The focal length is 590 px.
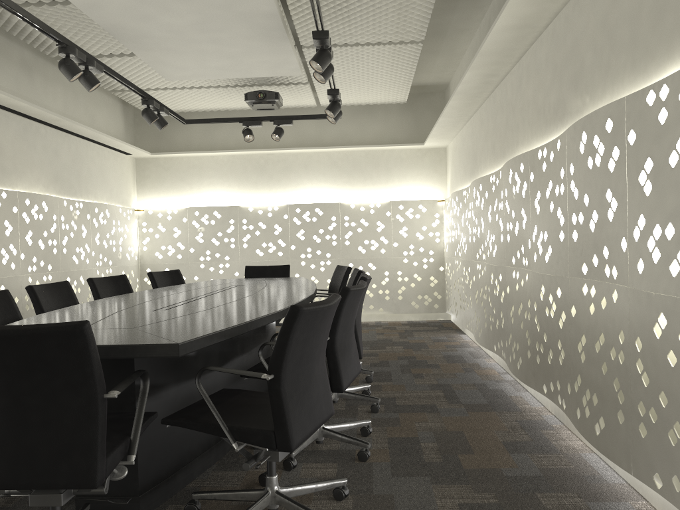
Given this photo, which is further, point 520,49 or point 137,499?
point 520,49

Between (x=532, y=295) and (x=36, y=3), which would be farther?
(x=36, y=3)

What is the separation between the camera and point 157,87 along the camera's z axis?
18.7 ft

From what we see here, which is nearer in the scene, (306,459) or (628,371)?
(628,371)

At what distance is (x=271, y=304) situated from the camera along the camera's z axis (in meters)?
2.78

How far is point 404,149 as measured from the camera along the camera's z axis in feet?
22.6

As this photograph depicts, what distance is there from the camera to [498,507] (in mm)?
2057

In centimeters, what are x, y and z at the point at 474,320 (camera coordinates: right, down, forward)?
(113, 55, 496)

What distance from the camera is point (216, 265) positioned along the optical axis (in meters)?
6.92

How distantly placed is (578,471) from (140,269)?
5699mm

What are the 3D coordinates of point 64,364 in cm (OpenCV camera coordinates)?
(-71, 28, 153)

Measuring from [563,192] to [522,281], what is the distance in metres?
1.12

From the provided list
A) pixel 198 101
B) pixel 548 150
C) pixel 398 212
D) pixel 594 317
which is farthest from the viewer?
pixel 398 212

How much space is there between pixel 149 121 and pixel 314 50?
1.41 metres

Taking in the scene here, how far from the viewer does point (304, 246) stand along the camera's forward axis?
6.86m

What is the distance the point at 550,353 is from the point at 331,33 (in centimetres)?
277

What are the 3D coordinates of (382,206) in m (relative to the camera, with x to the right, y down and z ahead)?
(0.50, -0.56, 6.81)

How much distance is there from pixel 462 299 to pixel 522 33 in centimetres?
293

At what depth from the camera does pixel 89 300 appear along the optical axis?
5.67 meters

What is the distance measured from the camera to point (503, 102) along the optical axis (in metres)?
4.05

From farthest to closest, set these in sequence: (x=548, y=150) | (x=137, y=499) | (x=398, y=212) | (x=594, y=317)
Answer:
(x=398, y=212), (x=548, y=150), (x=594, y=317), (x=137, y=499)

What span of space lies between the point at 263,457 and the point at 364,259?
490 cm

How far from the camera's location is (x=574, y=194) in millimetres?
2521
